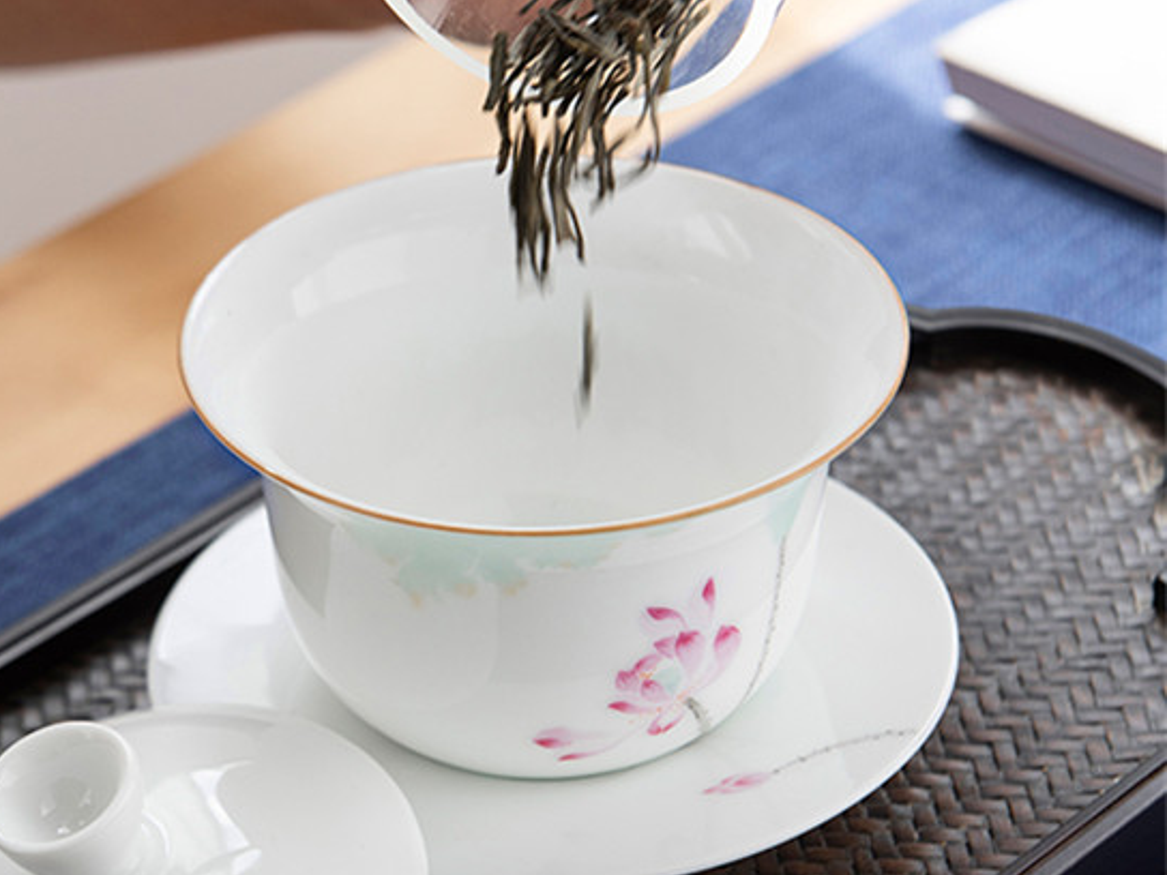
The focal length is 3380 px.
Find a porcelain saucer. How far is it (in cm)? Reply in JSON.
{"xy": [666, 798], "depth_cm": 48.1}
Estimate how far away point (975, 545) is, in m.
0.55
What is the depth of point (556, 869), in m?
0.47
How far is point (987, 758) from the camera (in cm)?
50.6
